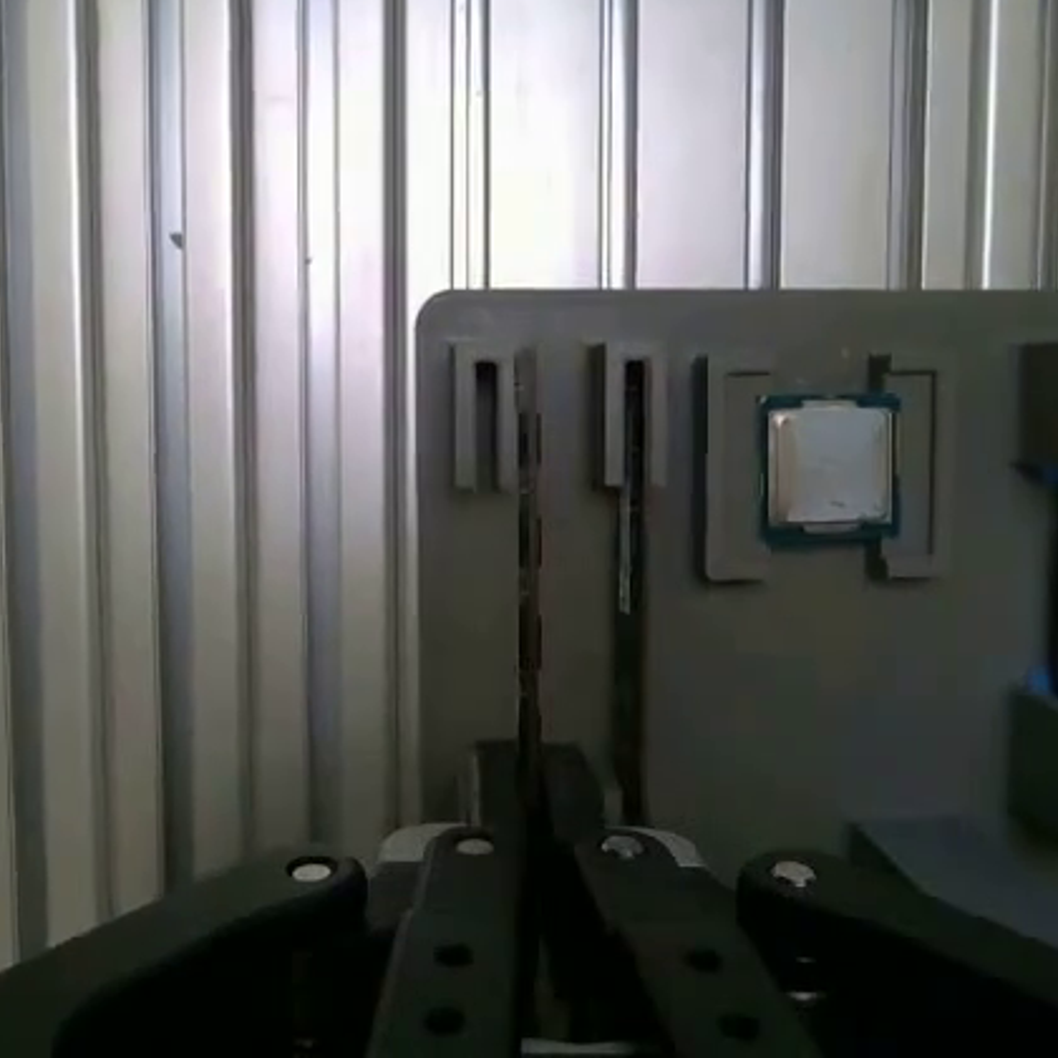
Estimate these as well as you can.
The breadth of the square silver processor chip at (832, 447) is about 32mm.
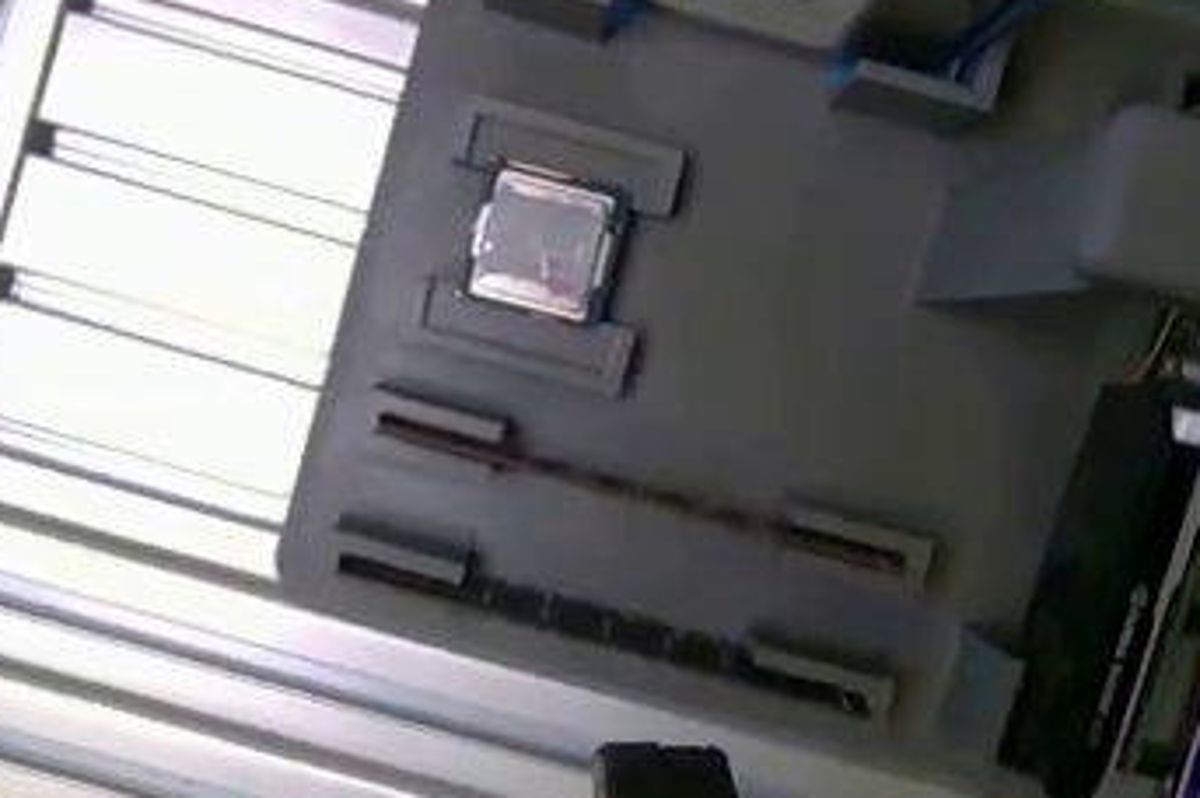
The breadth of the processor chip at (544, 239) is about 35mm.
